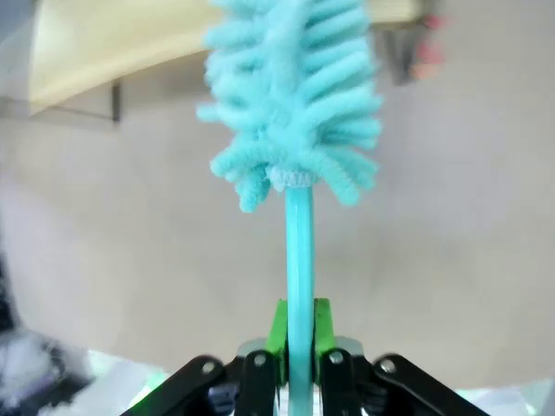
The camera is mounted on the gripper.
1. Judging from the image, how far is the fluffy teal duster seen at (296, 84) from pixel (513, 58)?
37.9 centimeters
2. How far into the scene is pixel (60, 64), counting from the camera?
27.9 centimeters
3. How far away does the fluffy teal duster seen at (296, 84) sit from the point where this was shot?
10.6 centimeters
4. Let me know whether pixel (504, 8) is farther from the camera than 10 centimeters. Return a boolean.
true
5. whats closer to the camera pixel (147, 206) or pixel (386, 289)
pixel (386, 289)
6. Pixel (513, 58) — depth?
31.2 centimeters
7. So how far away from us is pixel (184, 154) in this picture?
42.8 centimeters
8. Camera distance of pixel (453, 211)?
35.2 centimeters
